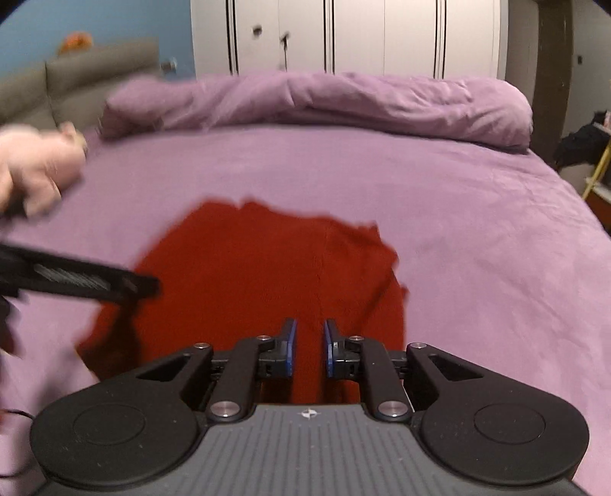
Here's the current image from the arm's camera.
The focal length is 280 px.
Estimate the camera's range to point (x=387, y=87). 69.5 centimetres
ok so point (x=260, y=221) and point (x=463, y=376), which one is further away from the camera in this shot point (x=260, y=221)
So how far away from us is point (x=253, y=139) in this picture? 70.4 centimetres
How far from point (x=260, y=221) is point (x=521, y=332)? 28.3 centimetres
